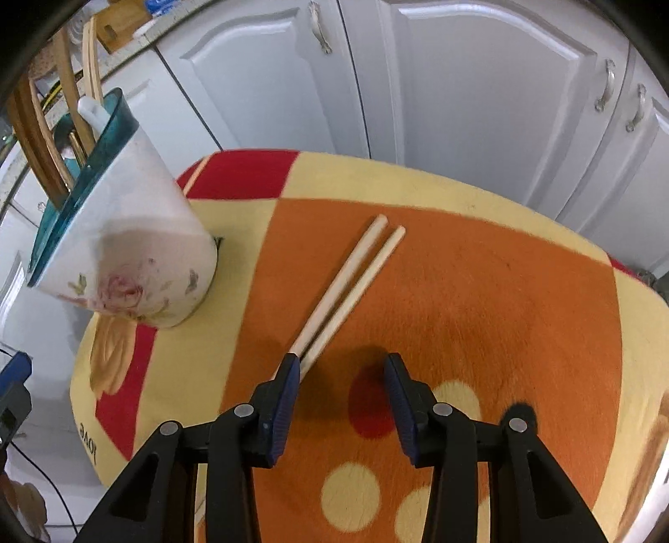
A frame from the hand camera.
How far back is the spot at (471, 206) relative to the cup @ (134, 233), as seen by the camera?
The spot at (471, 206) sits 2.0 inches further back.
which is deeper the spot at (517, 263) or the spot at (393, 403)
Looks like the spot at (517, 263).
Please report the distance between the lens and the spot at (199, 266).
Estimated at 6.0 inches.
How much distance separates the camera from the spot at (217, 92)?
Its depth is about 16.4 inches.
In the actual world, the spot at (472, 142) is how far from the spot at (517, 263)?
Around 14.8 inches.
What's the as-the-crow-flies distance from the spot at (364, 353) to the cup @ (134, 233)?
Somewhere around 5.3 inches.
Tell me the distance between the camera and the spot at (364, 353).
Estimated at 5.1 inches.
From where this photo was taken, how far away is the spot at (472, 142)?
I'd estimate 14.2 inches.
